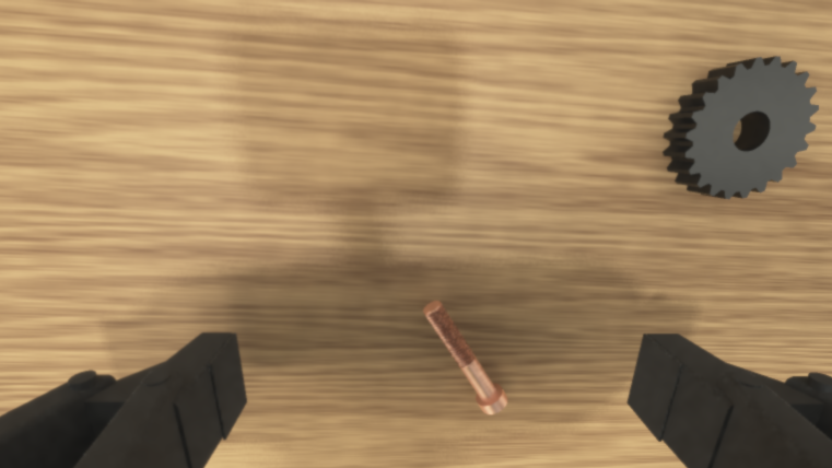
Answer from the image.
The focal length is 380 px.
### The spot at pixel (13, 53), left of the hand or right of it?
Left.

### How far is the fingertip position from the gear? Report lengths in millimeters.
Approximately 105 mm.

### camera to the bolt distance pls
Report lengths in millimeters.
Approximately 115 mm.

